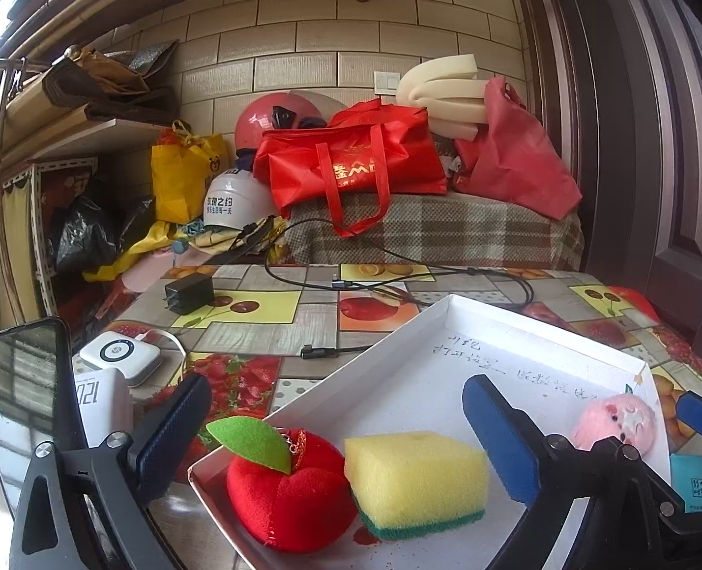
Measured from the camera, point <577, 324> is 330mm away.
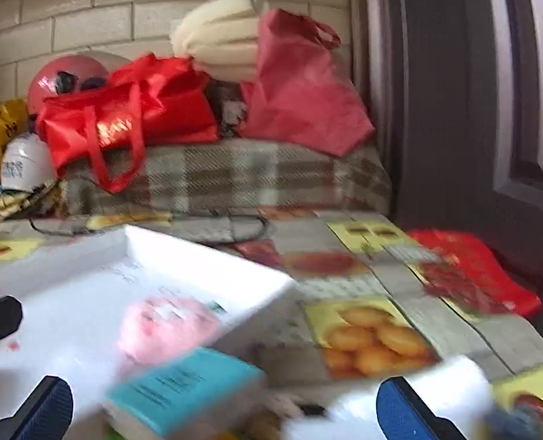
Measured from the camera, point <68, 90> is 753mm away.
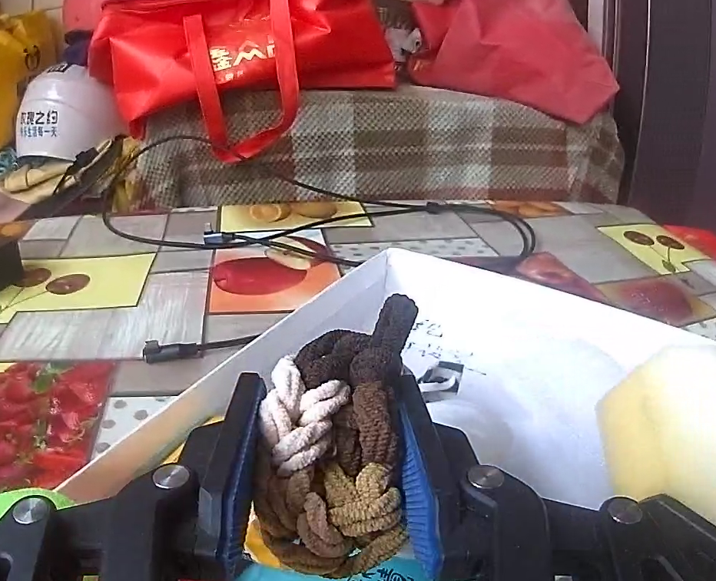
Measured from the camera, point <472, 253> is 426mm away.
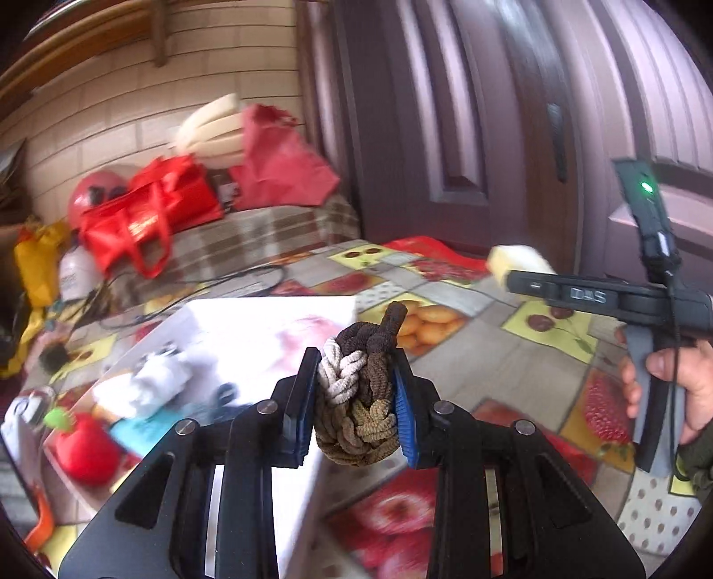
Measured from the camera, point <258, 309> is 329mm away.
